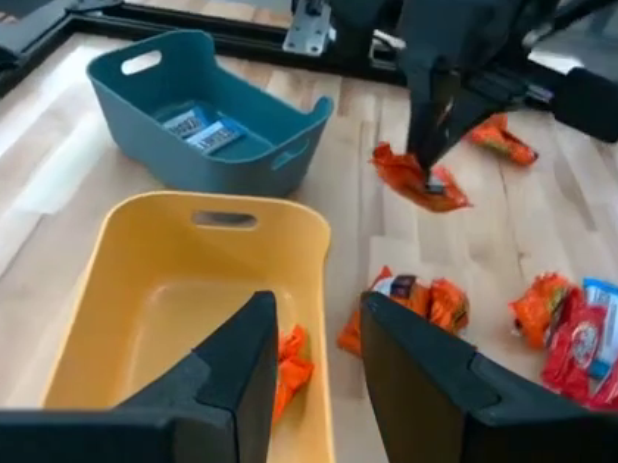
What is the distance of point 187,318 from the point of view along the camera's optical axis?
0.33 meters

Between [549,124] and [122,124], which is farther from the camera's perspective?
[549,124]

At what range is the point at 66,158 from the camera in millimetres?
437

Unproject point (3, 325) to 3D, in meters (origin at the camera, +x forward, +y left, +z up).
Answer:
(0.312, 0.210, -0.065)

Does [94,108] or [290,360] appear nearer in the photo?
[290,360]

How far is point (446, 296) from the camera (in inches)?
14.06

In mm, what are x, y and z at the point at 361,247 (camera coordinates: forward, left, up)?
(413, -44, -14)

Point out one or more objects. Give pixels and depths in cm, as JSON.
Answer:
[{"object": "yellow bin", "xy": [171, 312], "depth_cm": 33.4}]

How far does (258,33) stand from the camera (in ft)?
2.11

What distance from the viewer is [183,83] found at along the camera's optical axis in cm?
50.1

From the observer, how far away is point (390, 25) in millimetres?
310

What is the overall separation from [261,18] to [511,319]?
21.00 inches

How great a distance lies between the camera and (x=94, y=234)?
0.38 m

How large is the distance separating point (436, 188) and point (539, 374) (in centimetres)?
15.5

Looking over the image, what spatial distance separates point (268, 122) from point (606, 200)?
14.19 inches

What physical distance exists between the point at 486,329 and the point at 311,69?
40.1cm

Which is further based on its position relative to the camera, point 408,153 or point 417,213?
point 417,213

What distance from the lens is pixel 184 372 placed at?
67 millimetres
